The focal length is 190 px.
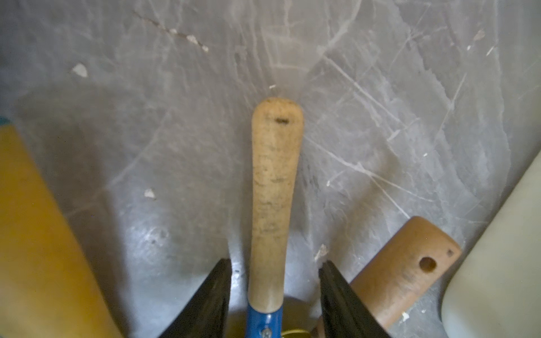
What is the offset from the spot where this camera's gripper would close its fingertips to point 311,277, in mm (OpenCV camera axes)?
(26, 17, 24)

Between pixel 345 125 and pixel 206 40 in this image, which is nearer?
pixel 206 40

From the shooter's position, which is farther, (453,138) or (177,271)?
(453,138)

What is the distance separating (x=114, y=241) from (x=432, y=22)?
20.6 centimetres

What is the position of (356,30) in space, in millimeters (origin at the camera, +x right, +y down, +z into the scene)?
(46, -67, 101)

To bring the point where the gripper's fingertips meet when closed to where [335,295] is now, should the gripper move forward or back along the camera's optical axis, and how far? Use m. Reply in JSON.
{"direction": "back", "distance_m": 0.022}

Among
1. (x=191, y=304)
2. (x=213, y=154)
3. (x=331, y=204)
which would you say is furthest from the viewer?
(x=331, y=204)

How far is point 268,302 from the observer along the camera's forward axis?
87mm

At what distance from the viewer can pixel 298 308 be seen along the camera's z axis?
12.0 cm

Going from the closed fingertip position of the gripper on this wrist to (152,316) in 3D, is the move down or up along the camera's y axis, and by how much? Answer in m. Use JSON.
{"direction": "down", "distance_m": 0.021}

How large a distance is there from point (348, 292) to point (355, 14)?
0.408ft

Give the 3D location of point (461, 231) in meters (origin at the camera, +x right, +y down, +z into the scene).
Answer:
(0.161, 0.053, 0.159)

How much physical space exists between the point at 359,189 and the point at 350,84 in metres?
0.06

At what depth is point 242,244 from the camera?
4.01 inches

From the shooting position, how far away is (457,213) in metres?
0.15

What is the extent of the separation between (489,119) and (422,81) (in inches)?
3.12

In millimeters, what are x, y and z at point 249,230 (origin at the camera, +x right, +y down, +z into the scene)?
(-12, 33, 101)

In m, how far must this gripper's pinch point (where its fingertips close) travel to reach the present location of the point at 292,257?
0.02

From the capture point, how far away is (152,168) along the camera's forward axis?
0.08 metres

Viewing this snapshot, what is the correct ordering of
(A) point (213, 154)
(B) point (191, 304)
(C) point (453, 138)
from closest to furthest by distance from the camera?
(B) point (191, 304), (A) point (213, 154), (C) point (453, 138)

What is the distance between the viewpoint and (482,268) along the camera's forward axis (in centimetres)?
14.8

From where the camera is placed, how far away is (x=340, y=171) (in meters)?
0.11

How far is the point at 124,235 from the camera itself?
8.4 cm

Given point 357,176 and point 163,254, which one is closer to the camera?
point 163,254

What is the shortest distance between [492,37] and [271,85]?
6.69 inches

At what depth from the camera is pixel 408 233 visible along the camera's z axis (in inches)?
3.79

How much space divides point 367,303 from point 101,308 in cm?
11.9
